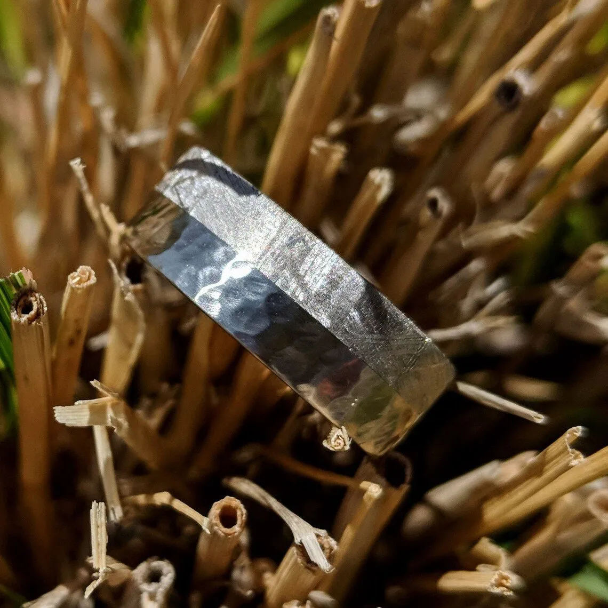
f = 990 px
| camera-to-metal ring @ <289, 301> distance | 6 cm |
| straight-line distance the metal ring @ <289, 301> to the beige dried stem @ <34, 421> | 2 cm |
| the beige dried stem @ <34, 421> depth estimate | 6 cm |
